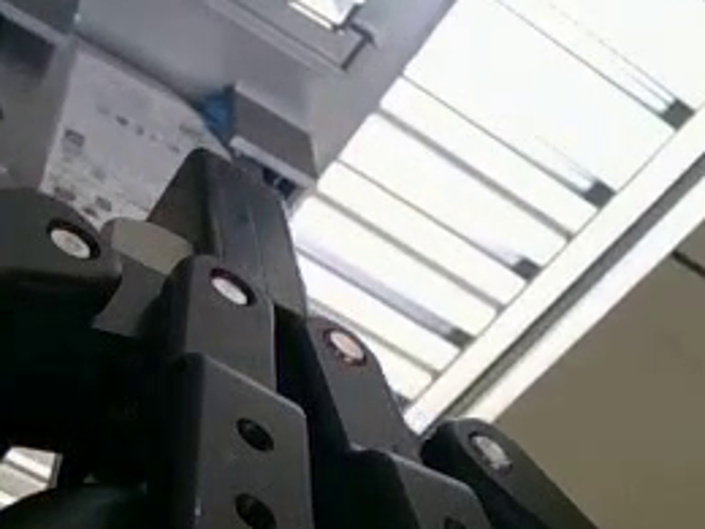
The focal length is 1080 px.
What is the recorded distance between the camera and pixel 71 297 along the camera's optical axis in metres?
0.10

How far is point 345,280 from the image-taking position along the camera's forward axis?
42.6cm

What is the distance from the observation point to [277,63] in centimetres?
36.3

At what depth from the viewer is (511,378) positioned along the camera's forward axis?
0.46 metres

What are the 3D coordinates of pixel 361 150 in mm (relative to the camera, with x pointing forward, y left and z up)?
(395, -3, 42)

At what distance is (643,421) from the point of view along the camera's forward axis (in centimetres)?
154.6

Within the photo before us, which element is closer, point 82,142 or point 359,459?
point 359,459

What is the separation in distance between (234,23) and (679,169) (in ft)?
0.58

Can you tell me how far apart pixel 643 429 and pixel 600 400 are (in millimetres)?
88

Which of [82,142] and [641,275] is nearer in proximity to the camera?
[82,142]

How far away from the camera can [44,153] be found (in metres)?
0.28

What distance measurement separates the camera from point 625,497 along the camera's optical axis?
1622 mm

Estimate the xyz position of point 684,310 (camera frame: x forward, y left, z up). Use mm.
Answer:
(1450, -418, -58)

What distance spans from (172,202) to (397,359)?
1.000ft

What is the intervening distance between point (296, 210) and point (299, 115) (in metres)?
0.04

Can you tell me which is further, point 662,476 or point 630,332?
point 662,476

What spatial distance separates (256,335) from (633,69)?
31.0cm

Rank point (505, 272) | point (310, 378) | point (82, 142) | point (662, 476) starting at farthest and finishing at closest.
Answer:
point (662, 476) → point (505, 272) → point (82, 142) → point (310, 378)

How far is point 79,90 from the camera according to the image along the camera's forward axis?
0.32 metres

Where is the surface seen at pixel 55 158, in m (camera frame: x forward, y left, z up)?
(0.280, 0.080, 0.028)

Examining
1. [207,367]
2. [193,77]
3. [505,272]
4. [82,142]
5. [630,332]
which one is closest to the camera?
[207,367]

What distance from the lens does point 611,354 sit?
4.841ft
